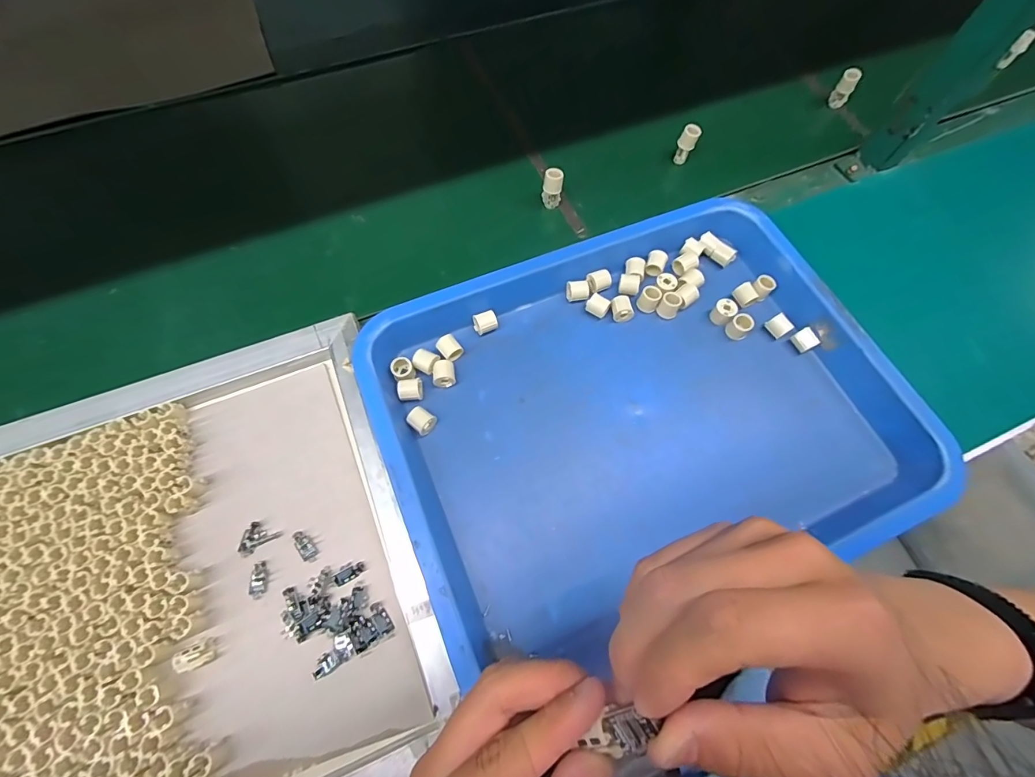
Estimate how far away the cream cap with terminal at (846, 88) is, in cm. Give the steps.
Opposite edges: (858, 67), (831, 109)
Physical size ~ 6.3 cm
Size in the image = sqrt((858 - 831)**2 + (109 - 67)**2) = 50 px
Focal length ~ 440 px
Distance = focal length * physical size / size in the image = 440 * 6.3 / 50 = 55.4 cm
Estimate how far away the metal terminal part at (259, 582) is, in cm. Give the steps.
Opposite edges: (263, 560), (255, 599)
Physical size ~ 3.0 cm
Size in the image = sqrt((263 - 255)**2 + (599 - 560)**2) = 40 px
Distance = focal length * physical size / size in the image = 440 * 3.0 / 40 = 33.0 cm
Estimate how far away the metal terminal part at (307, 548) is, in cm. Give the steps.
Opposite edges: (297, 531), (313, 560)
Physical size ~ 2.7 cm
Size in the image = sqrt((313 - 297)**2 + (560 - 531)**2) = 33 px
Distance = focal length * physical size / size in the image = 440 * 2.7 / 33 = 36.0 cm
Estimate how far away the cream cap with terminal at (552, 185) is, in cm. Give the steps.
Opposite edges: (554, 167), (550, 209)
Physical size ~ 4.7 cm
Size in the image = sqrt((554 - 550)**2 + (209 - 167)**2) = 42 px
Distance = focal length * physical size / size in the image = 440 * 4.7 / 42 = 49.2 cm
